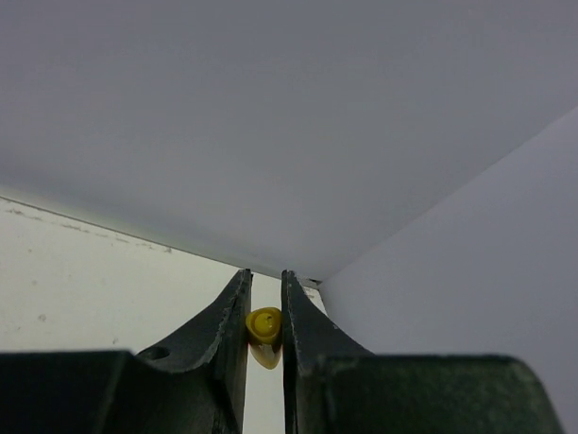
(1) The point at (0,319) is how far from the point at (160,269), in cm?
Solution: 23.5 cm
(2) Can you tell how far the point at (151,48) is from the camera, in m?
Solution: 0.425 m
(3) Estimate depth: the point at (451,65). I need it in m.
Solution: 0.557 m
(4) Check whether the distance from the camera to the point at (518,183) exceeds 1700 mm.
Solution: No
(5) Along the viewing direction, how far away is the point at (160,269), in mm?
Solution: 608 mm
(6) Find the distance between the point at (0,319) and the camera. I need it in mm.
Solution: 396 mm
